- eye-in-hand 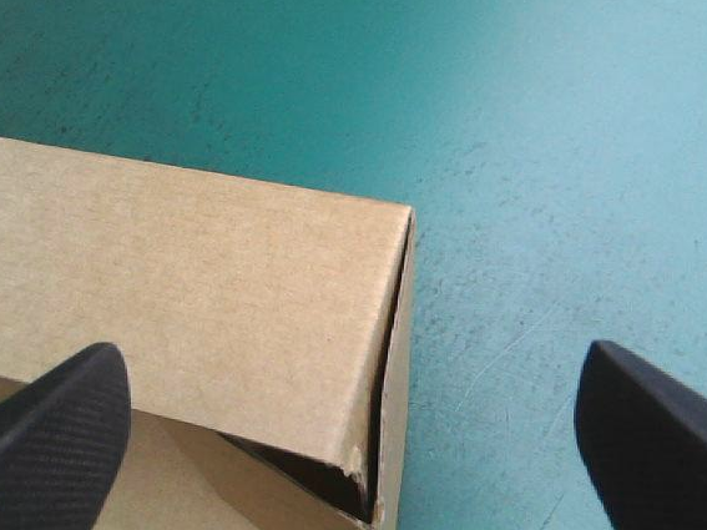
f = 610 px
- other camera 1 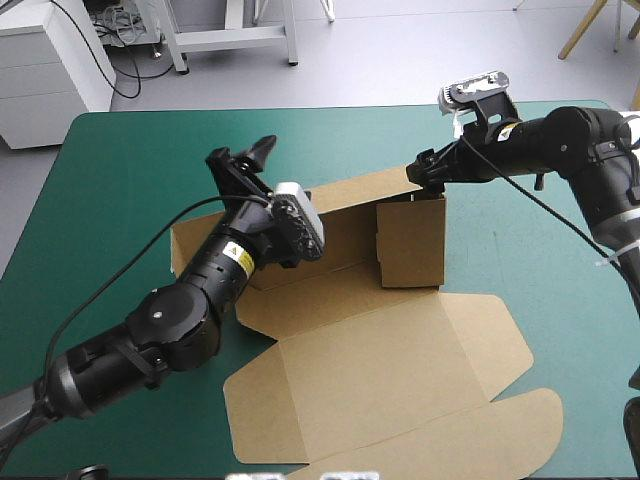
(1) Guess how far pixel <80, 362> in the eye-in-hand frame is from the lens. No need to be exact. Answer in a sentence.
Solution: Pixel <80, 362> in the eye-in-hand frame appears at a camera distance of 108 mm.
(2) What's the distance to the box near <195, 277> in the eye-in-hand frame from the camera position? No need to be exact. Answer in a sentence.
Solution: Relative to the camera, the box near <195, 277> in the eye-in-hand frame sits at a depth of 188 mm.
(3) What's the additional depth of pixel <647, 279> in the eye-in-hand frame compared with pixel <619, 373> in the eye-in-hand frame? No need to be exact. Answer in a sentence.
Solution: Depth-wise, pixel <647, 279> in the eye-in-hand frame exceeds pixel <619, 373> in the eye-in-hand frame by 270 mm.
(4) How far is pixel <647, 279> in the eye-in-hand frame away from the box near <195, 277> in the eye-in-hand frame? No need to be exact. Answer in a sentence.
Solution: The estimated distance from the box near <195, 277> in the eye-in-hand frame to pixel <647, 279> in the eye-in-hand frame is 294 mm.
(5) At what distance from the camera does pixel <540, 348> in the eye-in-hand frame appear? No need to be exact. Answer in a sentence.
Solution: Along the camera's viewing axis, pixel <540, 348> in the eye-in-hand frame is 370 mm out.
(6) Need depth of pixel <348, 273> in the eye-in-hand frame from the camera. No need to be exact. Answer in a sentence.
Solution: Pixel <348, 273> in the eye-in-hand frame has a depth from the camera of 188 mm.
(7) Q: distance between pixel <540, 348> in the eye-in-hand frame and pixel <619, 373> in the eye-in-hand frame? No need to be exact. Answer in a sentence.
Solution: Measured in 3D, the distance from pixel <540, 348> in the eye-in-hand frame to pixel <619, 373> in the eye-in-hand frame is 272 mm.
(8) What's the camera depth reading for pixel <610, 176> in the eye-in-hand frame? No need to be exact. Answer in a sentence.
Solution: Pixel <610, 176> in the eye-in-hand frame has a depth from the camera of 399 mm.
